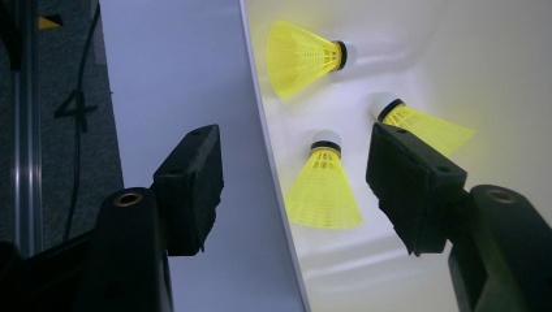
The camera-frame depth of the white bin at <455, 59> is 23.5cm.
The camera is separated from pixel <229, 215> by 25.1cm.
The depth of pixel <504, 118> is 20.4cm.
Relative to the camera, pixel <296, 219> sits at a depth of 24.4cm.
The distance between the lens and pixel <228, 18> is 29.0cm.
